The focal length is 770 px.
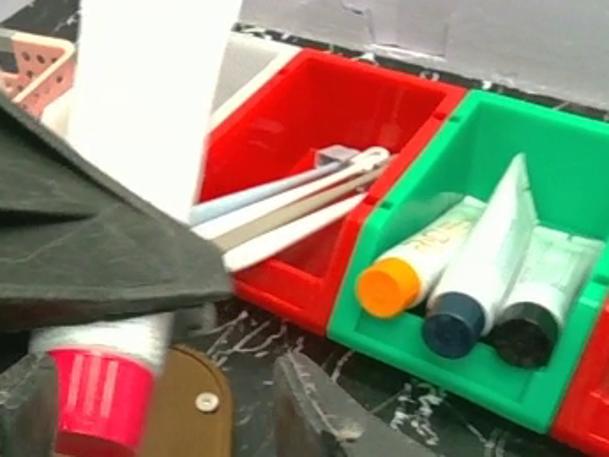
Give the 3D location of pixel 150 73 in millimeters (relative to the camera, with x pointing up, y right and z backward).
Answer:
(41, -41, -201)

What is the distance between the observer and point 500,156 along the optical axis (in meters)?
0.501

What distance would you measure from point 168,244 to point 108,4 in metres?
0.075

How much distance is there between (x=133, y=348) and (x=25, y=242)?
3.3 centimetres

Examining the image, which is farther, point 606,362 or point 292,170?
point 292,170

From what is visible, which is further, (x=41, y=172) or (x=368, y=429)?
(x=41, y=172)

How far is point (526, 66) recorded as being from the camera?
641 mm

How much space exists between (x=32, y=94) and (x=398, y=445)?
479 millimetres

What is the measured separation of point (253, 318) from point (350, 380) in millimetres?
73

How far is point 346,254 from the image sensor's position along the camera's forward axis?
41.5 centimetres

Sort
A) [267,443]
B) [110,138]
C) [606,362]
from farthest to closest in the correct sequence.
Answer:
[267,443], [606,362], [110,138]

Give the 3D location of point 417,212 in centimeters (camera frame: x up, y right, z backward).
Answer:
(0.8, 6.2, -44.9)

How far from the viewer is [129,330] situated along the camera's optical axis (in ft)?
0.544

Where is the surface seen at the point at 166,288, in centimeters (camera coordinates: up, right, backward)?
(-1.3, -3.0, -16.5)

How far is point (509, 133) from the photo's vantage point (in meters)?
0.490

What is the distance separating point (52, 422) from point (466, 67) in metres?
0.586

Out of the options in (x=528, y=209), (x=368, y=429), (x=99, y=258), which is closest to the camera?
(x=368, y=429)

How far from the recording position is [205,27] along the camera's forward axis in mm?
210

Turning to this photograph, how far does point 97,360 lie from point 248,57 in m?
0.427

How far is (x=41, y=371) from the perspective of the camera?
0.127 m

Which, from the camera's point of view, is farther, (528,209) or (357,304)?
(528,209)

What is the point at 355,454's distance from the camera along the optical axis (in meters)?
0.092

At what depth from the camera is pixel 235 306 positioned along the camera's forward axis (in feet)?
1.555
